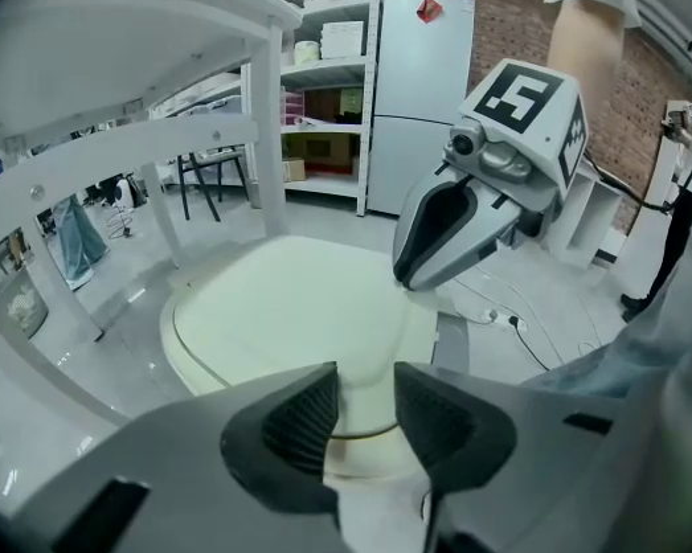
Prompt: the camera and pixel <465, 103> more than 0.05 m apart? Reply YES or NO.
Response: YES

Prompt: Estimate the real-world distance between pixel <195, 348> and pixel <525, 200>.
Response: 0.264 m

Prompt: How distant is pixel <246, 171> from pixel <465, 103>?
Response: 1.910 m

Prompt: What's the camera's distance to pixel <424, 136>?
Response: 0.973 m

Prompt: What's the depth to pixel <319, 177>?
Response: 1.634 m

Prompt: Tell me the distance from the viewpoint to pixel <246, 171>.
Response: 1.544 m

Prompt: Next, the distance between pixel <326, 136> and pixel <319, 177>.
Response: 0.426 m

